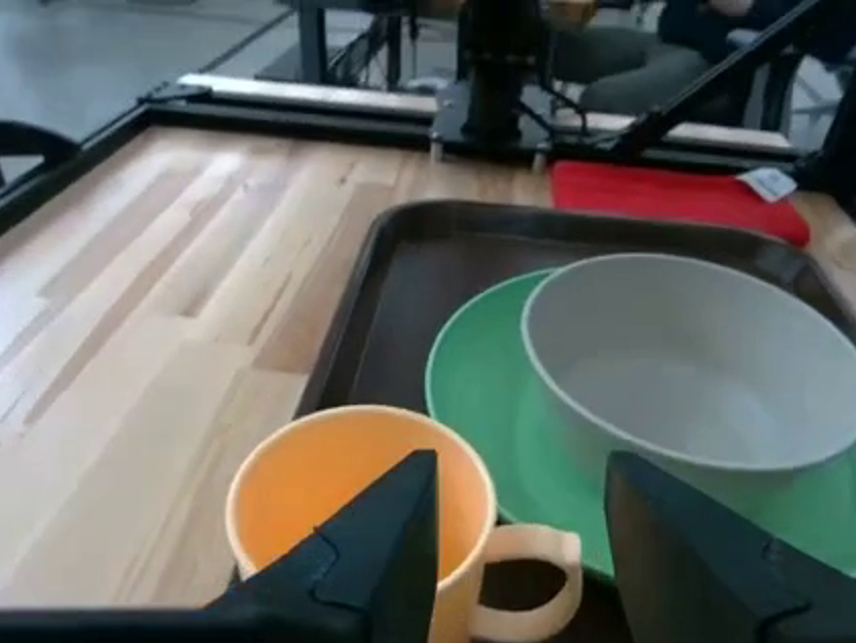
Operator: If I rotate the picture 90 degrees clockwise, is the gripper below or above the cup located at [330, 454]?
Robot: below
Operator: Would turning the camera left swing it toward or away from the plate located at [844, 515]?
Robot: away from
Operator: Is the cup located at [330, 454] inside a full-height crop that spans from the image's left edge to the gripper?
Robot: yes
